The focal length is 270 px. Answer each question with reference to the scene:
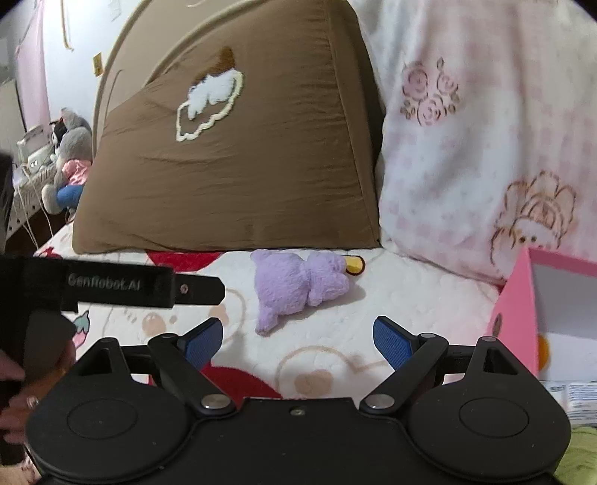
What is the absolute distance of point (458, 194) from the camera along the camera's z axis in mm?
245

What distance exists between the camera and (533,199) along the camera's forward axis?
0.20 m

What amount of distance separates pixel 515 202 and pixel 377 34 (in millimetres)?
236

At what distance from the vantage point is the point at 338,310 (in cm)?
27.8

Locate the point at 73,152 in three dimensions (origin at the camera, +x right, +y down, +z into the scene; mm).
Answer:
(-847, -400, 745)

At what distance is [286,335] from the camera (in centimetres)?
27.0

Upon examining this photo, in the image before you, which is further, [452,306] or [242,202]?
[242,202]

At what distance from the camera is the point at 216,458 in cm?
4.0

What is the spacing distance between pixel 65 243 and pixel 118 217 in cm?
28.0

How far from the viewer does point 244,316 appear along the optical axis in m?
0.29

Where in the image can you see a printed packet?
(575, 395)

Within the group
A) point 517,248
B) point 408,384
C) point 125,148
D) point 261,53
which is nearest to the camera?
point 408,384

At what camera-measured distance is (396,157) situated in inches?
11.16

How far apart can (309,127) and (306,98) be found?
3.3 cm

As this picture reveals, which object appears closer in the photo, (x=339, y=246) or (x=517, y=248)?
(x=517, y=248)

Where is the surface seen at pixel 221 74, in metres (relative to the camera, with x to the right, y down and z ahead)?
(-0.099, -0.238, 0.296)

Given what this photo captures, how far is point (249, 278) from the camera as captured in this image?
1.089ft

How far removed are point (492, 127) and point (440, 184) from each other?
0.281ft
